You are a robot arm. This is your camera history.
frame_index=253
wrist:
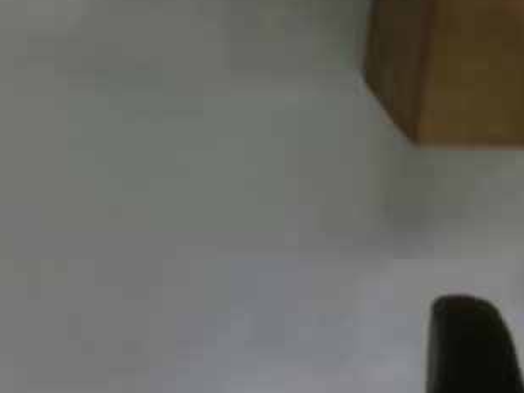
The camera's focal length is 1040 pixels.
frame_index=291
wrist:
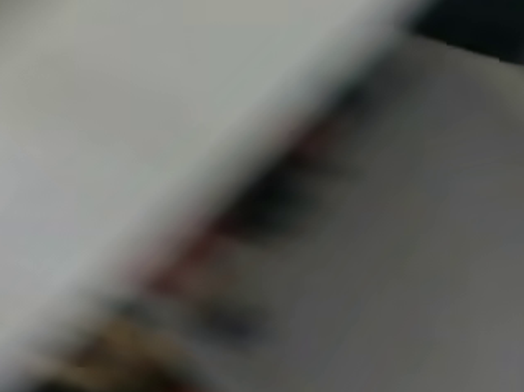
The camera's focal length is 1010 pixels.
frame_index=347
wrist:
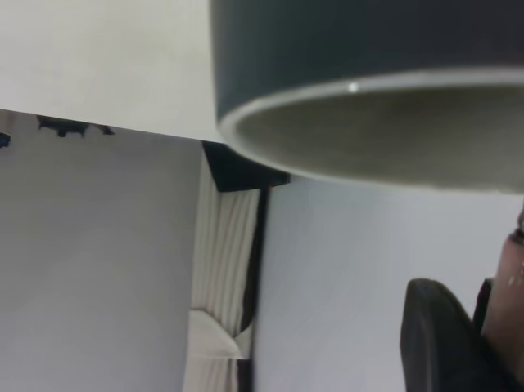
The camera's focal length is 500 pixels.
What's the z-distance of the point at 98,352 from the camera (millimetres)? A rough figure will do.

Approximately 1411 millimetres

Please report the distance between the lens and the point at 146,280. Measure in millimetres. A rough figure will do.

Approximately 1458 millimetres

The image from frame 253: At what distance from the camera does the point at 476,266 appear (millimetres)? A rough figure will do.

Approximately 192 millimetres

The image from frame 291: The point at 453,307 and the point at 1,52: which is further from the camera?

The point at 453,307

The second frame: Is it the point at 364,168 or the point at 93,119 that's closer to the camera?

The point at 93,119

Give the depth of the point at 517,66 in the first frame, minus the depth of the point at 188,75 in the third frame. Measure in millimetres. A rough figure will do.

-264 millimetres

